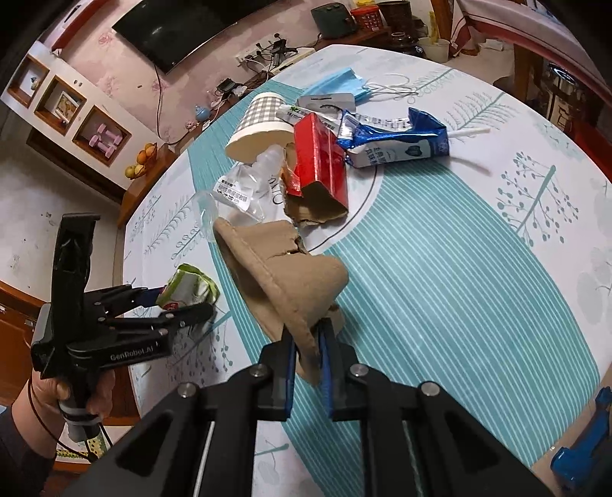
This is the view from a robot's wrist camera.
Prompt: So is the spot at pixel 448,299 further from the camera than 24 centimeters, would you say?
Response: no

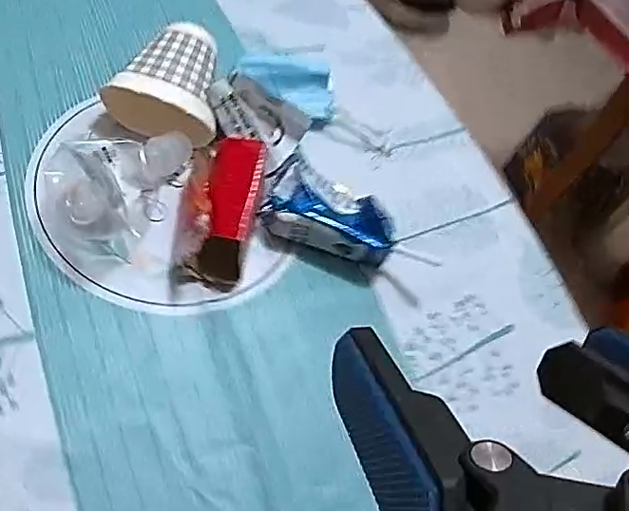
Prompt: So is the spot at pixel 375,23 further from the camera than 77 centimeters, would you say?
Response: no

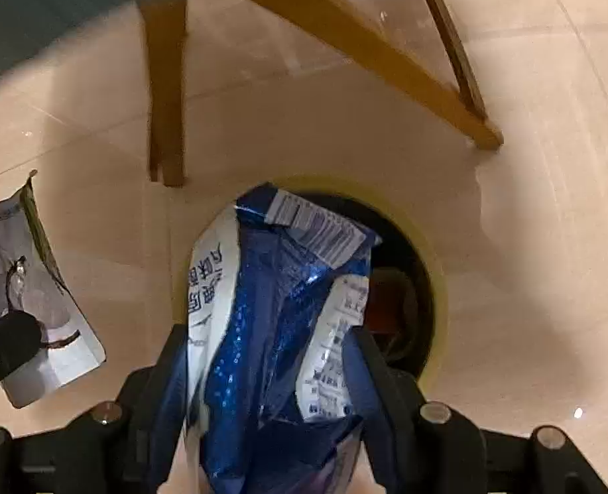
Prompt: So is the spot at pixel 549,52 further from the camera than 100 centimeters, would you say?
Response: no

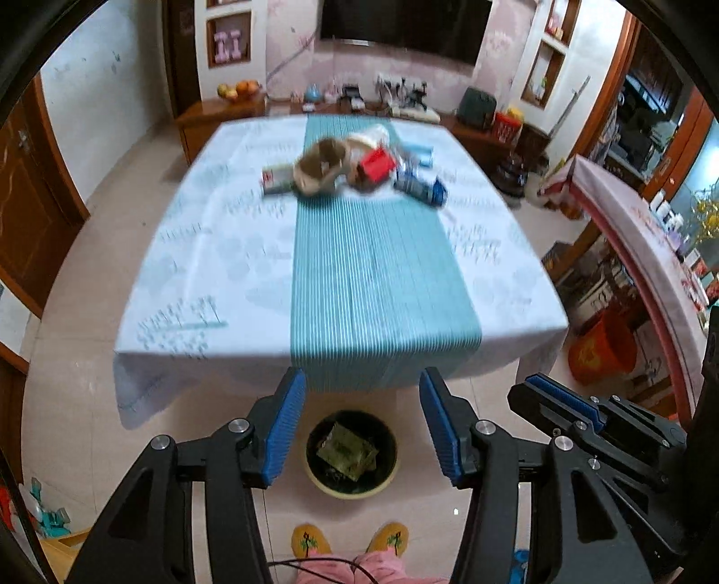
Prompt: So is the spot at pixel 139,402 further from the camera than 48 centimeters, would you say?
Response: no

